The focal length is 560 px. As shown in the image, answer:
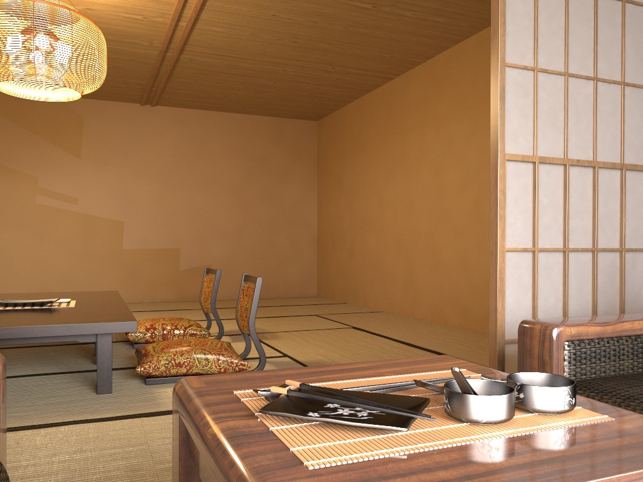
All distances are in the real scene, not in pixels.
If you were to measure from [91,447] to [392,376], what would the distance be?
150 cm

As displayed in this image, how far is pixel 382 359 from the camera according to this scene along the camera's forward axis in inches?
139

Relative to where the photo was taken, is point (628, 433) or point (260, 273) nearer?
point (628, 433)

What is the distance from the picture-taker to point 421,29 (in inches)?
180

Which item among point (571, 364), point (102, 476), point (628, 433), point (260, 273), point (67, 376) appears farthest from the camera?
point (260, 273)

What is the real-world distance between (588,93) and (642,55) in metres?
0.70

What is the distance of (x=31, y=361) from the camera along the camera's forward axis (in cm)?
342

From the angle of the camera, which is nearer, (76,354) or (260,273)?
(76,354)

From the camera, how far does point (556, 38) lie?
136 inches

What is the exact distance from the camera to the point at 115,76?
19.2 ft

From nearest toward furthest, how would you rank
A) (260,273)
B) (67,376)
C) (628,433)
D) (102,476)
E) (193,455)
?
(628,433) < (193,455) < (102,476) < (67,376) < (260,273)

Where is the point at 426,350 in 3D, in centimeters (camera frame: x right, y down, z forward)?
(72, 68, 383)

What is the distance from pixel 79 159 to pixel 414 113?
4028 mm

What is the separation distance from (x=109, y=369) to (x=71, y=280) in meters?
4.49

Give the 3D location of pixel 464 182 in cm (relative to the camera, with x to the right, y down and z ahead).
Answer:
(124, -60, 480)

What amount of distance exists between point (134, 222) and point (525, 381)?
6.76 m

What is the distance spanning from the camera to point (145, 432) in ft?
6.94

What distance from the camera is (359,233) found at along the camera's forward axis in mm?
6676

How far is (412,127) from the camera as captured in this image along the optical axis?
5.57 m

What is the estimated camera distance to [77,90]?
3489mm

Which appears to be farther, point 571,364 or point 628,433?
point 571,364

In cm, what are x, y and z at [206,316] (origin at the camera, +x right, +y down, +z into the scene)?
(-93, 52, 447)

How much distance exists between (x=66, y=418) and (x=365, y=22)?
358cm
